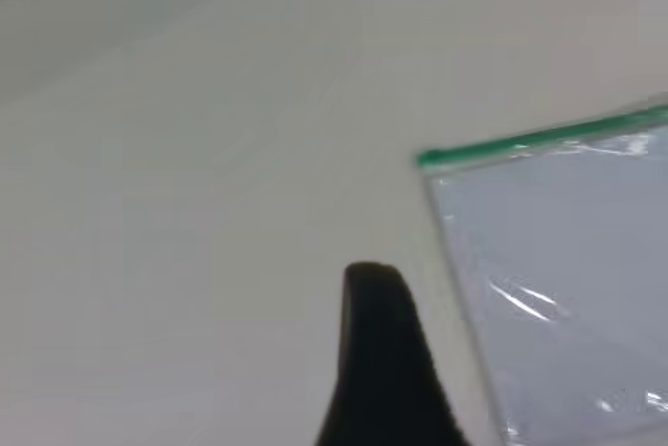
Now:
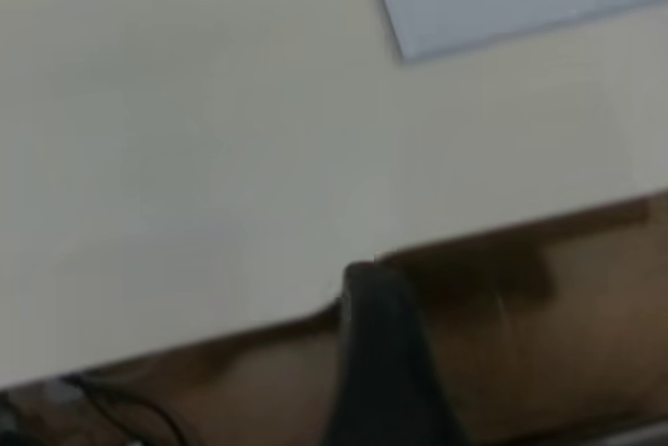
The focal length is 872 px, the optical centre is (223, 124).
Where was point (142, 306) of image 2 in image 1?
out of view
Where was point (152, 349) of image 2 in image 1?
out of view
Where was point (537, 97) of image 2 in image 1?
out of view
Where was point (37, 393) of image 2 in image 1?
out of view
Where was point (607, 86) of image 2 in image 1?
out of view
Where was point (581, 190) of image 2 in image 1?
out of view
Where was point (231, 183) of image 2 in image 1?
out of view
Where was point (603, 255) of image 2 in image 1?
out of view
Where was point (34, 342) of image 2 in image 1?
out of view
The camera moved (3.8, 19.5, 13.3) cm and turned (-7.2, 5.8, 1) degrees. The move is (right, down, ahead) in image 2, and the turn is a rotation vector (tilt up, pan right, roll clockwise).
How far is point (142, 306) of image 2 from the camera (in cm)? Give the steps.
Match in image 1: out of view, so can't triangulate
Estimated depth ≈ 49.4 cm
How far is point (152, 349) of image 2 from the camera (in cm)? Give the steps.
Match in image 1: out of view, so can't triangulate
Estimated depth ≈ 48.7 cm
